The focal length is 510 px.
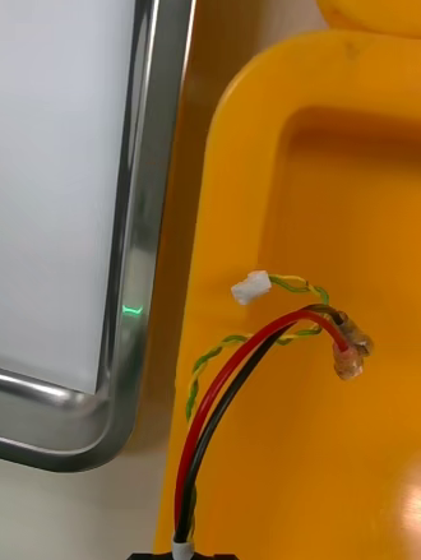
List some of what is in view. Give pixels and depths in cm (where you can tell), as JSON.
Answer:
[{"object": "metal tray", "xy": [151, 172], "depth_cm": 16.5}, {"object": "cable", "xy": [221, 376]}]

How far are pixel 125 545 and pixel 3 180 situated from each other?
0.189 meters

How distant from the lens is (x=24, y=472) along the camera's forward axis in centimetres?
24.6

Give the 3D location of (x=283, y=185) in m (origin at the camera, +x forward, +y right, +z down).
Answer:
(0.186, 0.026, -0.033)

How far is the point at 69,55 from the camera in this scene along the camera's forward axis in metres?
0.181

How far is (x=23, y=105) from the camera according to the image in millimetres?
189

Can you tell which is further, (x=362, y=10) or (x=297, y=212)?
(x=297, y=212)

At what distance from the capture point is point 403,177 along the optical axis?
0.179 meters

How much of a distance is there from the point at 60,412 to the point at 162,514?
0.075 meters

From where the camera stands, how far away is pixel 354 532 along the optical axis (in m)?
0.223

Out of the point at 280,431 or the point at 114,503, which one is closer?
the point at 280,431

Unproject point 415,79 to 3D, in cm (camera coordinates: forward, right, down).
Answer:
(11.2, 4.3, -4.2)

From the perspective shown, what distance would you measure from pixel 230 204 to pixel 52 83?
0.100m

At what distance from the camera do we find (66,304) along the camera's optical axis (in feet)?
0.687

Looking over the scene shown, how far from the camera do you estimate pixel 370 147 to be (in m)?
0.178

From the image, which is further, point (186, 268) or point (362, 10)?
point (186, 268)

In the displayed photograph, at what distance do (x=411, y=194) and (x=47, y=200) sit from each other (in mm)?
134

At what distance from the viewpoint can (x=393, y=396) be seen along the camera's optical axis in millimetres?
202
